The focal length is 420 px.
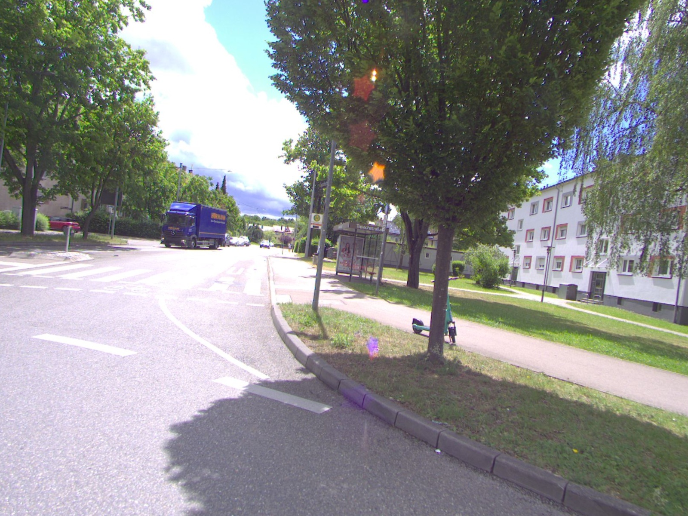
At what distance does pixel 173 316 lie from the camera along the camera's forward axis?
816 centimetres

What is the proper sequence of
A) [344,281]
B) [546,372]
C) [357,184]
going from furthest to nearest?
[357,184] → [344,281] → [546,372]

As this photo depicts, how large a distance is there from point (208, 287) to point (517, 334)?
8.96 metres

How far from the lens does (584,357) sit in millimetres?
7951

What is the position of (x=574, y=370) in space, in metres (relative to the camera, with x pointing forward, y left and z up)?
(6.97, -3.89, -1.81)

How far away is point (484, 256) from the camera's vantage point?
108 ft

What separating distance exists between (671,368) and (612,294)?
2482 centimetres

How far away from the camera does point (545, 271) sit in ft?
130

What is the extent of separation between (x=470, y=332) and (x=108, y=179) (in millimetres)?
31794

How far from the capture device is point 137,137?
103ft

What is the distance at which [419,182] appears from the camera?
5087 mm

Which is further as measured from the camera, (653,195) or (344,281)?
(344,281)

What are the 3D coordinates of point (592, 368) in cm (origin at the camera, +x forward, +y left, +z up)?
(718, -433, -184)

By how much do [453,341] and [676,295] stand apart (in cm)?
2262

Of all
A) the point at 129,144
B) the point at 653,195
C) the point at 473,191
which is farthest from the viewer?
the point at 129,144

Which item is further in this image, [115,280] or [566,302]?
[566,302]

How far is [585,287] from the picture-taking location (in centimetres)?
3264

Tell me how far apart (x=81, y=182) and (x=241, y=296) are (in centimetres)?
2091

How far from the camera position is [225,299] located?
36.3 feet

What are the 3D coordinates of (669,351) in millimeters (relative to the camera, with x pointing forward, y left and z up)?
(11271, -8912, -2455)

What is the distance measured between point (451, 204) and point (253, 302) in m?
6.93

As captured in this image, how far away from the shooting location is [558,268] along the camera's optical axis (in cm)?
3767

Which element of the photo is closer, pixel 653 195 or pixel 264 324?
pixel 264 324
